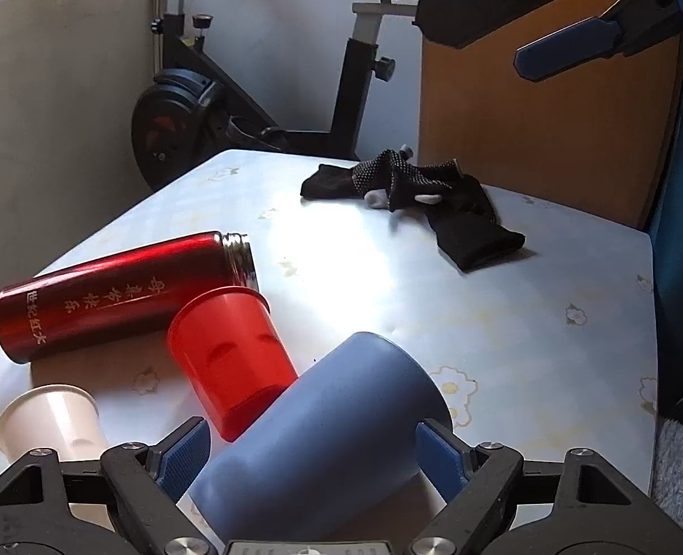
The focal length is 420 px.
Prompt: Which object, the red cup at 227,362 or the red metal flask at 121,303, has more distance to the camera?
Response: red metal flask

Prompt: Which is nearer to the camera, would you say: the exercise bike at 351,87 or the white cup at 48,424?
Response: white cup

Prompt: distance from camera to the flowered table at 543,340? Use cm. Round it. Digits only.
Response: 26

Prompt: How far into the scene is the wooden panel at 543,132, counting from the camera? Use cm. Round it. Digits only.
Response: 42

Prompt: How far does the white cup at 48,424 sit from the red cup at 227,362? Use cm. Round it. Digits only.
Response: 10

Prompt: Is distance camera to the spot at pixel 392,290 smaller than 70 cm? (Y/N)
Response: Y

